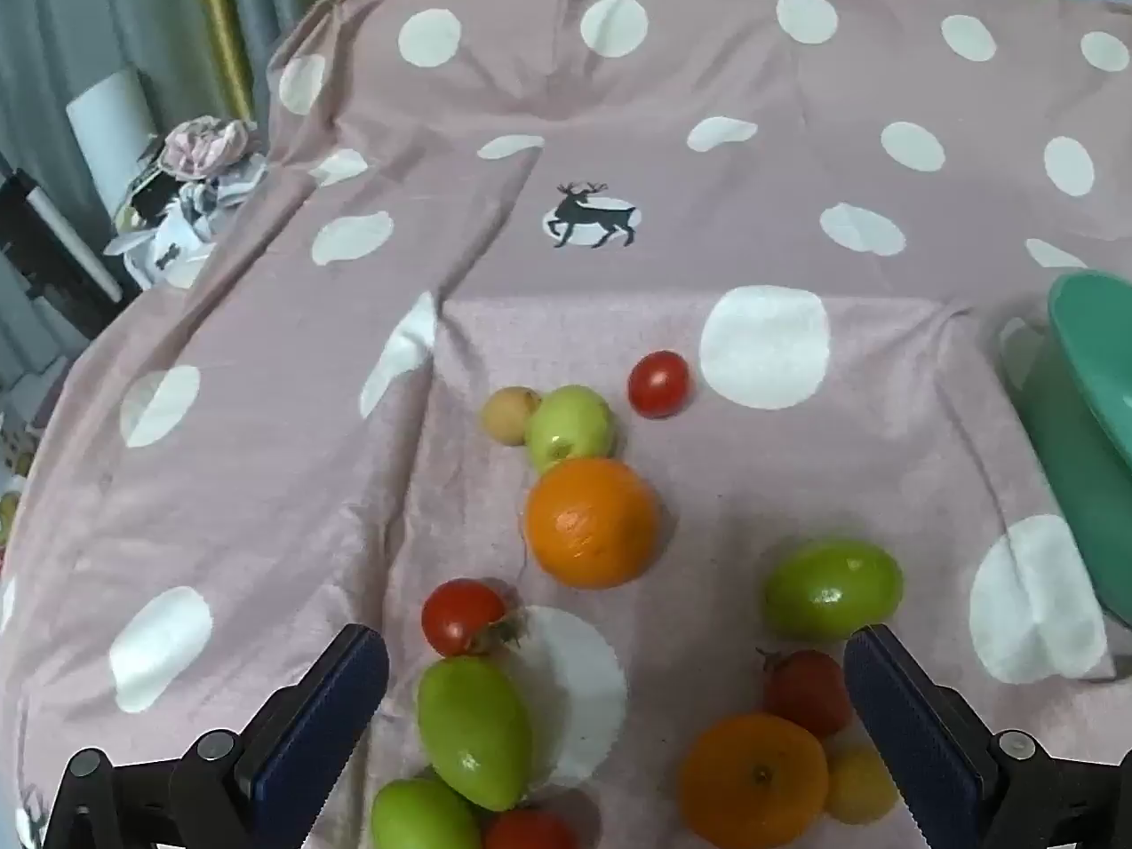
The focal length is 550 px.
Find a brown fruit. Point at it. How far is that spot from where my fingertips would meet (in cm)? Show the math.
Where the fingertips would meet: at (617, 611), depth ≈ 13.1 cm
Brown fruit: at (506, 413), depth ≈ 22.8 cm
Ahead = object depth - fingertip depth = 22.8 - 13.1 = 9.7 cm
Right of the fingertips ≈ -4.7 cm
Down from the fingertips ≈ -5.8 cm
Total distance = √(ahead² + right² + down²) = √(9.7² + (-4.7)² + (-5.8)²) = 12.2 cm
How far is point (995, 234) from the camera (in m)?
0.356
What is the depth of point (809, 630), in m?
0.172
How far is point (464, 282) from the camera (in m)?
0.285
